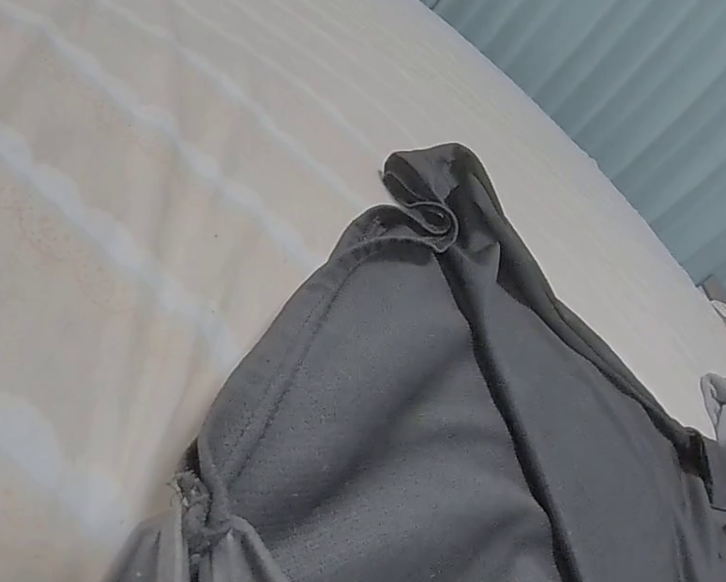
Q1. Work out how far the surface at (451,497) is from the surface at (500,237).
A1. 184 mm

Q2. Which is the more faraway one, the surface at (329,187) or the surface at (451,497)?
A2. the surface at (329,187)

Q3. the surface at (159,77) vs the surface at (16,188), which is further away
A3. the surface at (159,77)

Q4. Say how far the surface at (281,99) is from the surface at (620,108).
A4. 1515 mm

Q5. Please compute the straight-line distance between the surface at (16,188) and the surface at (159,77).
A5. 127 mm

